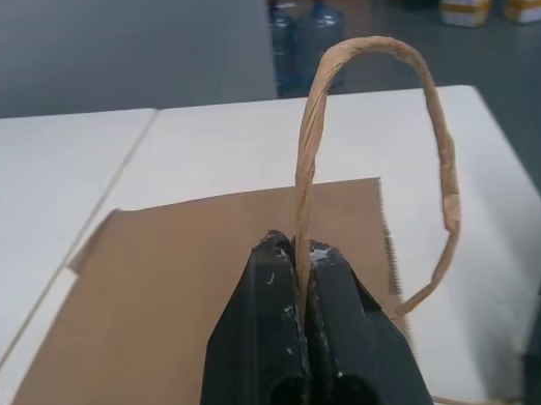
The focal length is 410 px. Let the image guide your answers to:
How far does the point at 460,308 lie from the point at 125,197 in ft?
1.01

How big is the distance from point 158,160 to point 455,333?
336mm

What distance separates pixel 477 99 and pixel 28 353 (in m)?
0.49

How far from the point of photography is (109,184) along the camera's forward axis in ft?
1.39

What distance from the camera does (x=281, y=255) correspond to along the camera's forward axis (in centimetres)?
7.8

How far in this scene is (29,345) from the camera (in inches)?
10.84

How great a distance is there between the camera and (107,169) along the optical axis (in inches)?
17.63

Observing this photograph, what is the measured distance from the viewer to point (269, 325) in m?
0.06

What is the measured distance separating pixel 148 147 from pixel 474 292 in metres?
0.36

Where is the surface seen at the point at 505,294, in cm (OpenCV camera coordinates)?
(15.1, 5.9, 26.3)

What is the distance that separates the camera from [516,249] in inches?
11.51

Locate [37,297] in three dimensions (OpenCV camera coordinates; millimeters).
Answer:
(-184, 75, 310)

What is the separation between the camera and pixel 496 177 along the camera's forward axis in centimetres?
35.8

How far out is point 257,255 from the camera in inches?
3.10

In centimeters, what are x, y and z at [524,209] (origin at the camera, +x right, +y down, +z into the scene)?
(20.0, 0.6, 32.4)

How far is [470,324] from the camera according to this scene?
0.25m

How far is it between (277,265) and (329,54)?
0.04 metres
